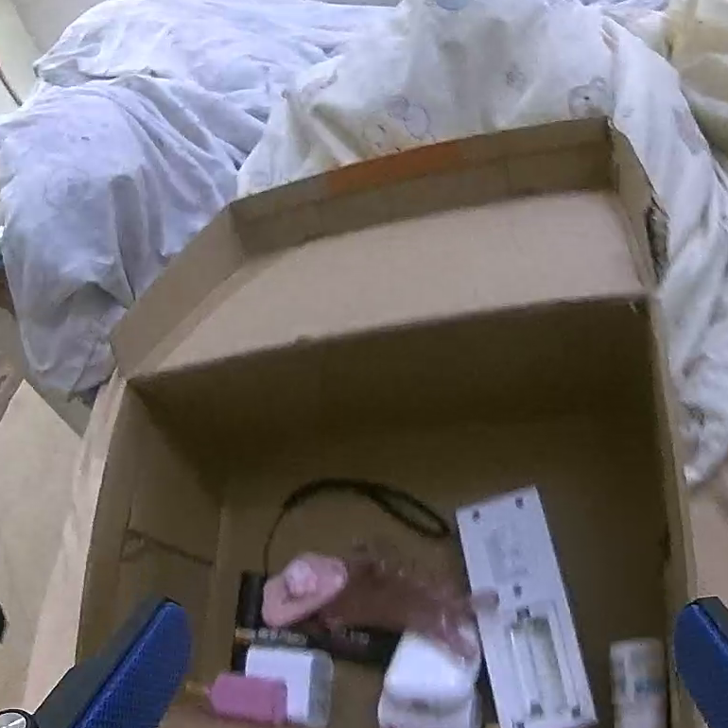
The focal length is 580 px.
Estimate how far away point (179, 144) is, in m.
0.594
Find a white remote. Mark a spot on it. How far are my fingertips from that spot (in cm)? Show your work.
Where the fingertips would meet: at (443, 598), depth ≈ 12.9 cm
White remote: at (523, 605), depth ≈ 26.1 cm
Ahead = object depth - fingertip depth = 26.1 - 12.9 = 13.2 cm
Right of the fingertips ≈ 3.8 cm
Down from the fingertips ≈ 4.1 cm
Straight-line distance = √(ahead² + right² + down²) = √(13.2² + 3.8² + 4.1²) = 14.3 cm
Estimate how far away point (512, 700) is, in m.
0.243
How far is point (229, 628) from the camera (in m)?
0.329
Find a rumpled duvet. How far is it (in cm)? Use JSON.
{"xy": [537, 66], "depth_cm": 36.6}
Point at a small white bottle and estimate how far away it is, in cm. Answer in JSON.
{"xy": [636, 690], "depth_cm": 23.0}
